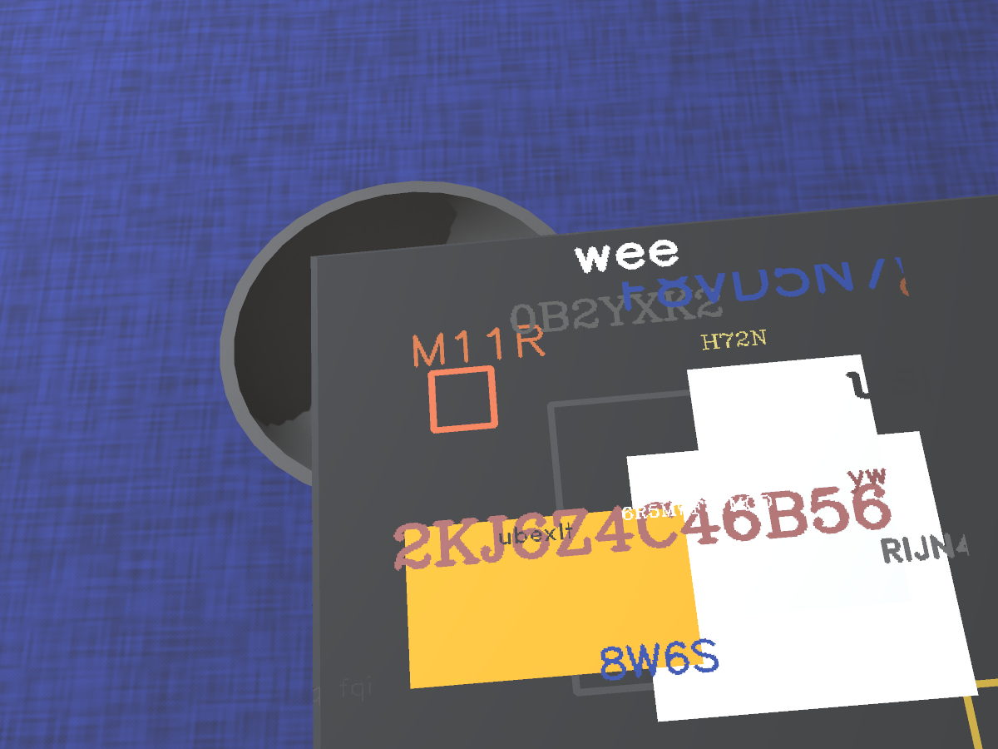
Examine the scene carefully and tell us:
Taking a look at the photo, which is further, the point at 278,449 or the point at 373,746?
the point at 278,449

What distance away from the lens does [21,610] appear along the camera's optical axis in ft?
1.079

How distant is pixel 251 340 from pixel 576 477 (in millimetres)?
197

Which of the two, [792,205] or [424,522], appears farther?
[792,205]

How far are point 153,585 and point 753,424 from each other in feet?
0.663

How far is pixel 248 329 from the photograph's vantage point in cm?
34.1

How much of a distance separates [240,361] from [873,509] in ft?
0.675

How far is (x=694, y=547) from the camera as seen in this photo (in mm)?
149

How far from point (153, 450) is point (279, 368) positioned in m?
0.033

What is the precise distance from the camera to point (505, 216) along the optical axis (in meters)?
0.348

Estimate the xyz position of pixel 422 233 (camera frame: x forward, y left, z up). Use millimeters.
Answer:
(357, 17, 31)

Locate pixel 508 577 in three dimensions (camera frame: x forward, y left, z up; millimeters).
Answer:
(149, -1, -19)

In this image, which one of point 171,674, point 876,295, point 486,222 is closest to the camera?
point 876,295

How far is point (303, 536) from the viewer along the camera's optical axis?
33.3cm

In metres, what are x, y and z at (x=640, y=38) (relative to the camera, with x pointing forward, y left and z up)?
(0.396, -0.035, 0.082)

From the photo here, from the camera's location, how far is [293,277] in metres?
0.351

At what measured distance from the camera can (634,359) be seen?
160 millimetres

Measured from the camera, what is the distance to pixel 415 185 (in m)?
0.353

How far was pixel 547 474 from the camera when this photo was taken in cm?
15.4

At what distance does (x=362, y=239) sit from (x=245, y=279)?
0.094 ft

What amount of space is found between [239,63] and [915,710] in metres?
0.298

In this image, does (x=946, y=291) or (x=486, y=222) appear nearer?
(x=946, y=291)

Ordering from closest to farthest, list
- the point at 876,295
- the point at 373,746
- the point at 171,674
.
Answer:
the point at 373,746 → the point at 876,295 → the point at 171,674
